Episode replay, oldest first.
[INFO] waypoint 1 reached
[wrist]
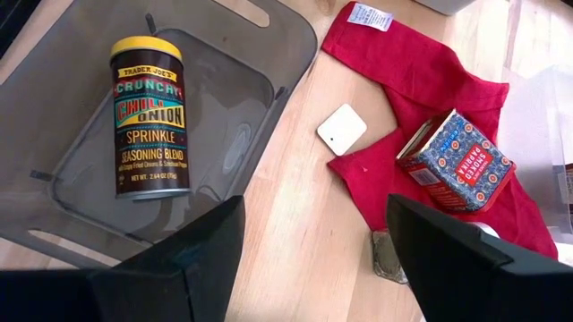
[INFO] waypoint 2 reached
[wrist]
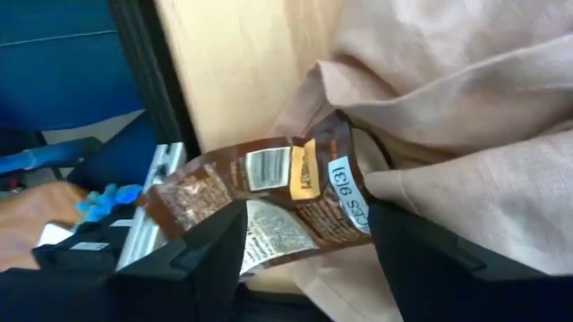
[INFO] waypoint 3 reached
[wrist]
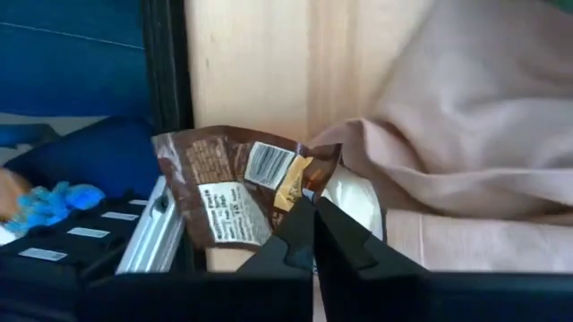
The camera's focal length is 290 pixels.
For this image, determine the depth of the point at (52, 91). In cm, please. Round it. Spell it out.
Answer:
Thirty-four centimetres.
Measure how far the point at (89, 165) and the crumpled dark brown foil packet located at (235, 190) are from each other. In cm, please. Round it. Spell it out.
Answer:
Forty-five centimetres.
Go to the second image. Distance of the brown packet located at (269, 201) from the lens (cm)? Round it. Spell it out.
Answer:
Fourteen centimetres.
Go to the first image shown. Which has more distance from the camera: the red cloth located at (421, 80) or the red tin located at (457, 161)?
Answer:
The red cloth.
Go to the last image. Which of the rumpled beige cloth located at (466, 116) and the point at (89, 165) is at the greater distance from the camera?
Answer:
The point at (89, 165).
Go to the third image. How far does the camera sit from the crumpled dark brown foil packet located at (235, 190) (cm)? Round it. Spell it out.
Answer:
Fifteen centimetres.
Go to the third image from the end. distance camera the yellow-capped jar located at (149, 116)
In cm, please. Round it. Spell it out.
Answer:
Nineteen centimetres.
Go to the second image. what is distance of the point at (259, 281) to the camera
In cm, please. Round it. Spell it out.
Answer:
Nineteen centimetres.
